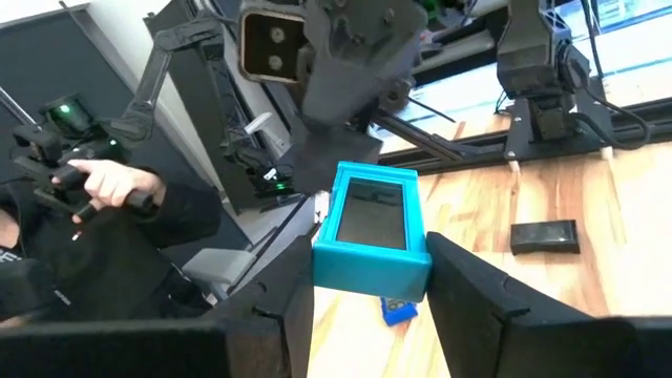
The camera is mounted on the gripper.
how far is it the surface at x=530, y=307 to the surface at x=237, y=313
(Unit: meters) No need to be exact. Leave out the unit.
0.05
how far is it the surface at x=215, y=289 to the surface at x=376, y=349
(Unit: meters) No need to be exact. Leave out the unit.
0.63
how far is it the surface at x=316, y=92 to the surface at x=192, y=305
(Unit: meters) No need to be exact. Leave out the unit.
0.85
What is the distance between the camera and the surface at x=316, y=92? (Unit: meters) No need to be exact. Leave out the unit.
0.15
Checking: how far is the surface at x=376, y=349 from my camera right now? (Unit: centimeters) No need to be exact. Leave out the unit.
34
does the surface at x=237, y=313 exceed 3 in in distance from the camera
no
